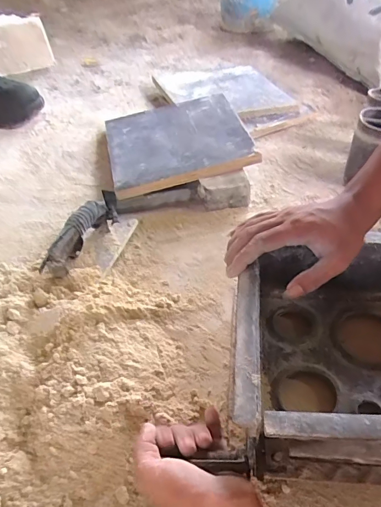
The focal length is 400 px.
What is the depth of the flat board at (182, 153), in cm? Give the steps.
Edges: (109, 164), (246, 130)
Real size ≈ 25.0 cm
Size in pixels = √((246 − 109)² + (164 − 130)²) = 141 px
Distance = focal length × real size / size in pixels = 400 × 25.0 / 141 = 70.9 cm
